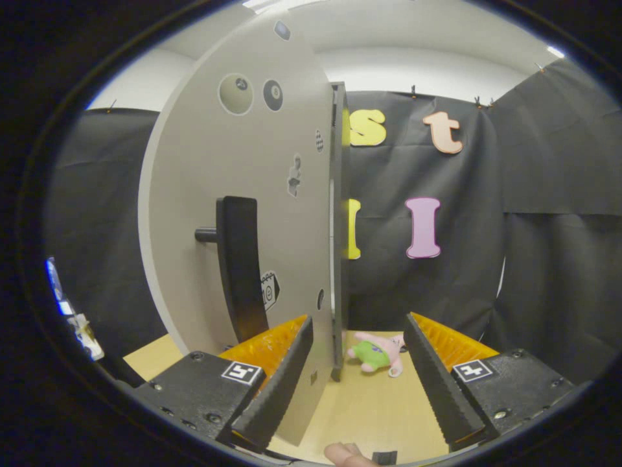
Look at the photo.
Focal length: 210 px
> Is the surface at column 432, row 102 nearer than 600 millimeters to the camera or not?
nope
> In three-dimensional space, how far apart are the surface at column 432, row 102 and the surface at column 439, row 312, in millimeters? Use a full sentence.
The distance from the surface at column 432, row 102 to the surface at column 439, row 312 is 1298 millimeters.
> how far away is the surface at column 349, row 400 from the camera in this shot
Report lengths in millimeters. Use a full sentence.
From the lens, the surface at column 349, row 400 is about 429 millimeters away.
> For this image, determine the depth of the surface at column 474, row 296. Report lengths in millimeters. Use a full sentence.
The surface at column 474, row 296 sits 810 millimeters from the camera.
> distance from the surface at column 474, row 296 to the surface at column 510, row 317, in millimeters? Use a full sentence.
Taking depth into account, the surface at column 474, row 296 and the surface at column 510, row 317 are 257 millimeters apart.
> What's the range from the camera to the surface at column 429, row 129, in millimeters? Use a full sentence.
The distance from the camera to the surface at column 429, row 129 comes out to 811 millimeters.
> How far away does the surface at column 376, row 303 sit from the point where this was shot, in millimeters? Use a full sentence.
Relative to the camera, the surface at column 376, row 303 sits at a depth of 967 millimeters.
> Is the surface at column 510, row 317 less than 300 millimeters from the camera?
nope
